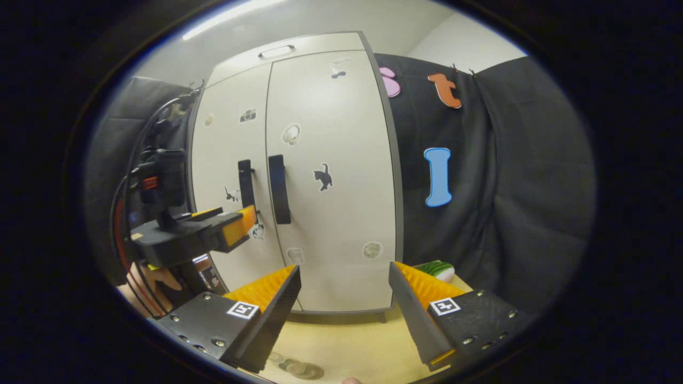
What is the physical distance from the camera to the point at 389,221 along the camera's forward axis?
1.096 ft

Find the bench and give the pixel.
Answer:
(347, 341)

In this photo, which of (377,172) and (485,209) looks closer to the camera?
(377,172)

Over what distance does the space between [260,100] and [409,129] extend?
59.8 centimetres

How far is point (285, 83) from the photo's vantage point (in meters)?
0.30

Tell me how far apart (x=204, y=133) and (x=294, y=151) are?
29.9cm

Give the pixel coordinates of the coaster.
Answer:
[299, 369]

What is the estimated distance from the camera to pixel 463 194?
0.65 m

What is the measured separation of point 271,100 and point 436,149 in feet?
2.21

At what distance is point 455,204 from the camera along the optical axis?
2.173 feet

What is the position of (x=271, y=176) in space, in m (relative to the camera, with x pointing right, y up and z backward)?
(-0.136, 0.043, -0.303)

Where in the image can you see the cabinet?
(299, 176)

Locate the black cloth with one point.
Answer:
(507, 186)

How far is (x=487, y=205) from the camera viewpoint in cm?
64.2

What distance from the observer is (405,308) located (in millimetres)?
91

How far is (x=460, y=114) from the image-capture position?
0.62 m

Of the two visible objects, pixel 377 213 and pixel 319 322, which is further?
pixel 319 322

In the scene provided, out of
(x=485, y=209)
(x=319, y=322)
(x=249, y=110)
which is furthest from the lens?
(x=485, y=209)

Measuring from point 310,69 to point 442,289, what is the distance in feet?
1.63

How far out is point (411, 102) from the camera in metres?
0.63

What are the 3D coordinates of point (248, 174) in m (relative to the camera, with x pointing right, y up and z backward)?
(-0.185, 0.049, -0.296)
